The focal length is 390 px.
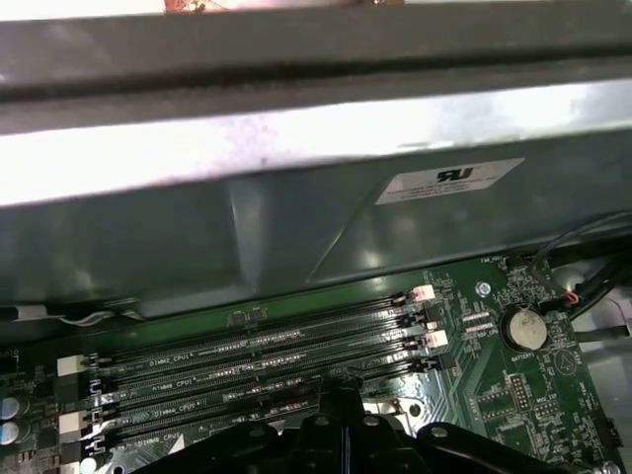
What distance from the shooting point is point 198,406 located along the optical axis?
165 mm

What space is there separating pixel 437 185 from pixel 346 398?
0.257 feet

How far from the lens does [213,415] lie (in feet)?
0.54

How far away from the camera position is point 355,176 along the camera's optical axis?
7.4cm

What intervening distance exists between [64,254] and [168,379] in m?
0.09

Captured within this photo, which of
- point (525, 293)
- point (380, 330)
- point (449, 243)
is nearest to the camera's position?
point (449, 243)

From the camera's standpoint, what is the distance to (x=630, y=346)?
0.22 m

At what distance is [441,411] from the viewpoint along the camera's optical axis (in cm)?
18.1

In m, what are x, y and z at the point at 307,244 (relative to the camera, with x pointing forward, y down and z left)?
(0.115, 0.001, 0.002)

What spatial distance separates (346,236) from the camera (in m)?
0.12

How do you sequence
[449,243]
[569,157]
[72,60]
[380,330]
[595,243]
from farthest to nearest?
[595,243], [380,330], [449,243], [569,157], [72,60]

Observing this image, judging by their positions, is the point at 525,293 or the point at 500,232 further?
the point at 525,293

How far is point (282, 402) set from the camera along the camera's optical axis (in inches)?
6.71

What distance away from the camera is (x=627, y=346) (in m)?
0.22

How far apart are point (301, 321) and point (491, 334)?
0.10 meters

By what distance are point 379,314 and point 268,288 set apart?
55 mm

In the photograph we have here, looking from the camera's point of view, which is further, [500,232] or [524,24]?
[500,232]

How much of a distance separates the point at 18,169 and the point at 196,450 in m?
0.08

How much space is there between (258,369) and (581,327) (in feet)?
0.60

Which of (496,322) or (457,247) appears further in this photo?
(496,322)

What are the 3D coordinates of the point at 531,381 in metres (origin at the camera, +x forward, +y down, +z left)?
(0.192, 0.069, -0.107)

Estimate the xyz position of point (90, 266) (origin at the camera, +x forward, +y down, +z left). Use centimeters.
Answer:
(10.3, 0.6, 5.9)

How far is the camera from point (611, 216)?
0.575 feet
